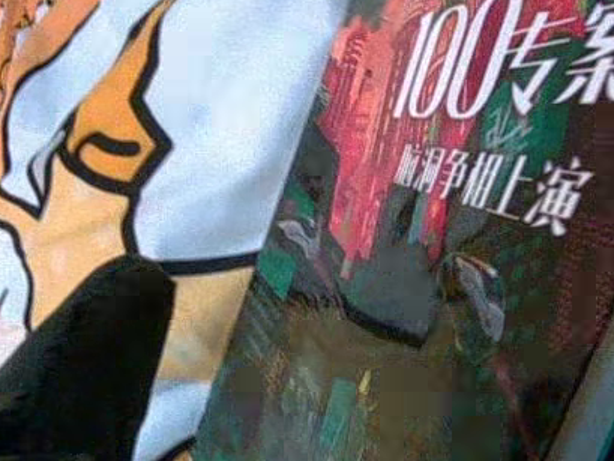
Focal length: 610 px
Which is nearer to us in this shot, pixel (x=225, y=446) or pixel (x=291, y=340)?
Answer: pixel (x=291, y=340)
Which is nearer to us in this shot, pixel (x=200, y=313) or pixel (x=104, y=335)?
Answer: pixel (x=104, y=335)
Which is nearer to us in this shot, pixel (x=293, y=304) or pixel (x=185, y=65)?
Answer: pixel (x=293, y=304)
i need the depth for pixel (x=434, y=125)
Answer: around 113 mm
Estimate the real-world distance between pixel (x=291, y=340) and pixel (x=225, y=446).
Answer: around 50 mm
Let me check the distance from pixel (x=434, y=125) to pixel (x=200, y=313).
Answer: around 109 mm
